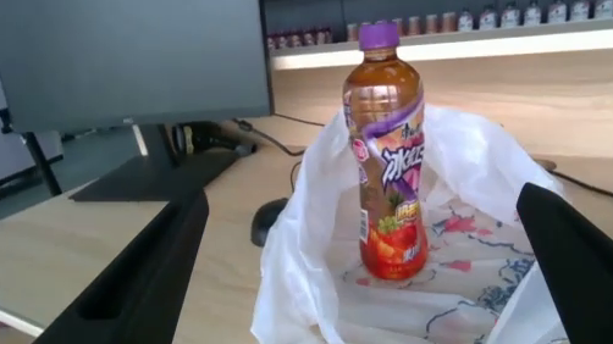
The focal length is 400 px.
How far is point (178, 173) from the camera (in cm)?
68.7
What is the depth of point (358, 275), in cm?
39.0
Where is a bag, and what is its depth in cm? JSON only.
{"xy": [375, 340], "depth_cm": 29.8}
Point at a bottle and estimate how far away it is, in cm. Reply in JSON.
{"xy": [382, 86], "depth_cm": 30.0}
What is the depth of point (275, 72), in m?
0.694
